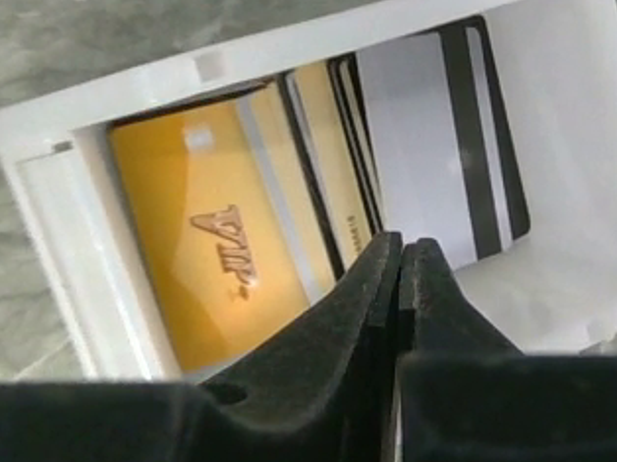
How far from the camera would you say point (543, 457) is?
roughly 3.1 cm

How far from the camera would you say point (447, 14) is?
roughly 20.9 cm

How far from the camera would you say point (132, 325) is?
roughly 23.9 cm

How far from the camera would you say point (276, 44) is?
roughly 19.9 cm

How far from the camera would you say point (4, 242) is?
roughly 26.5 cm

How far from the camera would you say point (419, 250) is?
roughly 13.3 cm

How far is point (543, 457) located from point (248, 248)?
roughly 24.5 cm

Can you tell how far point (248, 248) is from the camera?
roughly 27.4 cm

